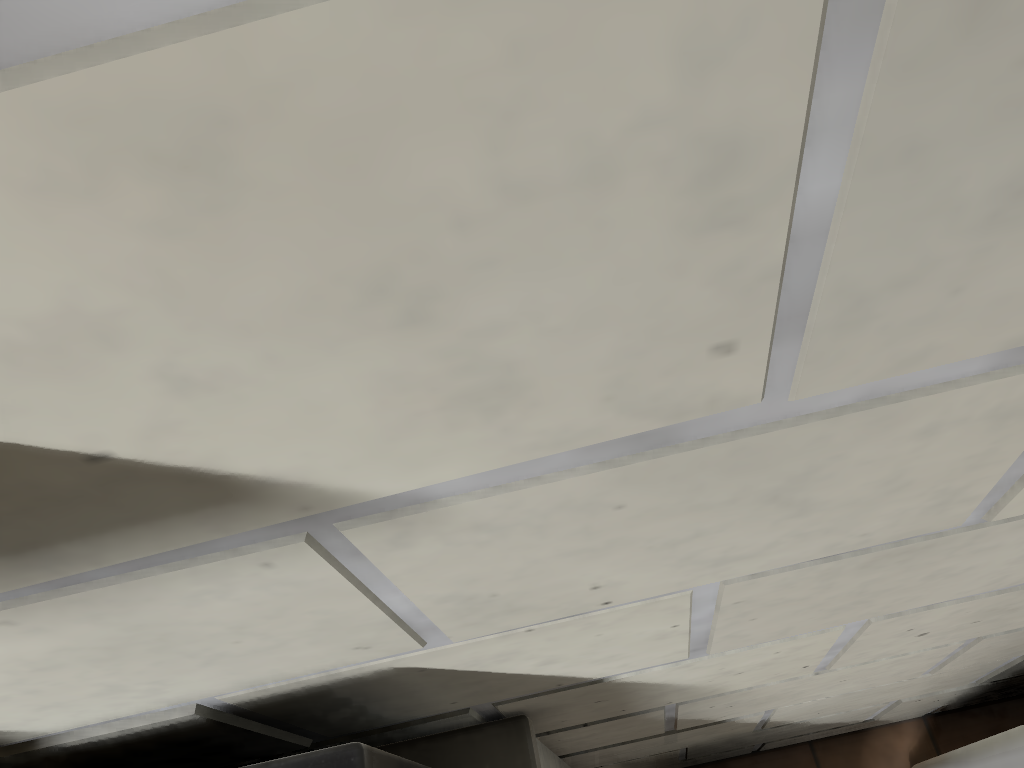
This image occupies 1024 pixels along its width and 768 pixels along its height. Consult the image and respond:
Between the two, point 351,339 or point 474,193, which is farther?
point 351,339

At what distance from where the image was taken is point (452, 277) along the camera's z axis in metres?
0.199

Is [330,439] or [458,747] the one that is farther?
[458,747]

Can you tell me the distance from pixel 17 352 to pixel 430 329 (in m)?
0.096

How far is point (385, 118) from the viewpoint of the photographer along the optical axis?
15.5cm

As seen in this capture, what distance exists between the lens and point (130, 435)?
0.232 meters

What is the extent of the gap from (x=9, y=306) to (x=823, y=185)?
185 mm

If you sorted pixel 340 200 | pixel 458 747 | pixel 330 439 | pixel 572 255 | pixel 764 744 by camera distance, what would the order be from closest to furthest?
1. pixel 340 200
2. pixel 572 255
3. pixel 330 439
4. pixel 458 747
5. pixel 764 744

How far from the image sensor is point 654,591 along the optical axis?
18.27 inches

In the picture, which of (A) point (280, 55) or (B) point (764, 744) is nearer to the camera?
(A) point (280, 55)

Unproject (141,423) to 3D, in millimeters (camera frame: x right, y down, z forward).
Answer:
(-101, 11, 228)

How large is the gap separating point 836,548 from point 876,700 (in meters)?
0.812

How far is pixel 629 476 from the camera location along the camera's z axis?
1.048 feet

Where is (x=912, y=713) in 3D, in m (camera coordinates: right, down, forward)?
(0.656, 0.540, 1.373)

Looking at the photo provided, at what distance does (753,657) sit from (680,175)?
0.599 meters

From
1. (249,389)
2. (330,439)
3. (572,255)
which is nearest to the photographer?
(572,255)

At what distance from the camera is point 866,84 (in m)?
0.173

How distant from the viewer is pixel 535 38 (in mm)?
147

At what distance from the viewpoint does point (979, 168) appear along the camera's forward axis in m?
0.201

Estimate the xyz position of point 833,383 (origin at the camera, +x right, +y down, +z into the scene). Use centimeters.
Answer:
(11.0, 0.0, 28.6)

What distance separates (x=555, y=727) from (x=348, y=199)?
754 millimetres

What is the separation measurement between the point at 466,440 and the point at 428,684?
1.152ft

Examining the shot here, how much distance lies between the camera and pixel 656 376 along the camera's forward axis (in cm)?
25.7
